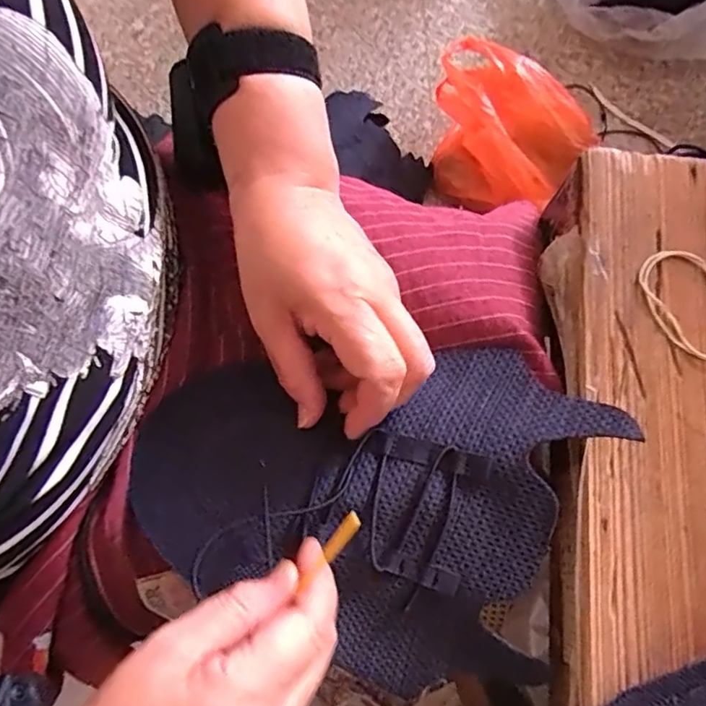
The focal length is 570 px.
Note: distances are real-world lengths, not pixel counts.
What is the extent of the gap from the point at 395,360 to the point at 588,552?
14.7 cm

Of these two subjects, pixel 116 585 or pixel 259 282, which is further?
pixel 116 585

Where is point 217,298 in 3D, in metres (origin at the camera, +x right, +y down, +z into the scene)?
(-0.086, -0.034, 0.368)

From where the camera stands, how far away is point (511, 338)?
32.4 cm

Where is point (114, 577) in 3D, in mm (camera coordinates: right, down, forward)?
(-136, 128, 325)

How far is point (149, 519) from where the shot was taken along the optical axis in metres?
0.307

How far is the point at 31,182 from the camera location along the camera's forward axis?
0.716ft

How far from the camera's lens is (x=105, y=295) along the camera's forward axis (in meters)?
0.271

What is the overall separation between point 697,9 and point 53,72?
92.8cm

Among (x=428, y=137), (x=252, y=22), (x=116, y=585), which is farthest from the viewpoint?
(x=428, y=137)

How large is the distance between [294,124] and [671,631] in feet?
1.049

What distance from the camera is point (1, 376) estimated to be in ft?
0.712

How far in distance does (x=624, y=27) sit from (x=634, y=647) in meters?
0.882

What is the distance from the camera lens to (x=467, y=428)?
0.962ft

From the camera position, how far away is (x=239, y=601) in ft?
0.814

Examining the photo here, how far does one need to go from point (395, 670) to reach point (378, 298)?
0.665 ft

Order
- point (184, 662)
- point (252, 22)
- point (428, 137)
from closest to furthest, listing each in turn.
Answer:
1. point (184, 662)
2. point (252, 22)
3. point (428, 137)

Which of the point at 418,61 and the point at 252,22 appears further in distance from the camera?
the point at 418,61

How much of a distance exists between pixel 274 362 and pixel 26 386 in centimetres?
11.2

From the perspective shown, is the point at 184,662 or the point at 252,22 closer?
the point at 184,662

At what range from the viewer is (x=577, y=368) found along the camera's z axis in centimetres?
31.5

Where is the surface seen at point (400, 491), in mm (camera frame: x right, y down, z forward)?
(25, 72, 288)

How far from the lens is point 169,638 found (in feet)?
0.772
